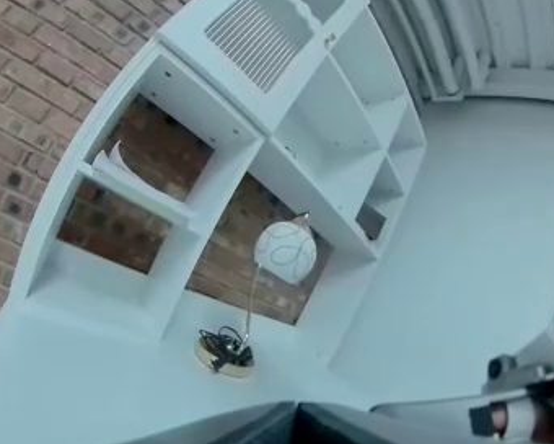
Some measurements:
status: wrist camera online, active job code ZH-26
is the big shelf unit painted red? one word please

no

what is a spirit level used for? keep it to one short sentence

it's used to check whether a surface is level or plumb.

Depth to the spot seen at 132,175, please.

Somewhere near 37.9 centimeters.

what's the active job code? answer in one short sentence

the active job code is ZH-26.

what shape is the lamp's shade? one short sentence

the shade is round like a ball.

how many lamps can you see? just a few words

just one lamp

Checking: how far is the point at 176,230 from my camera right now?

Looks like 61.4 centimeters.

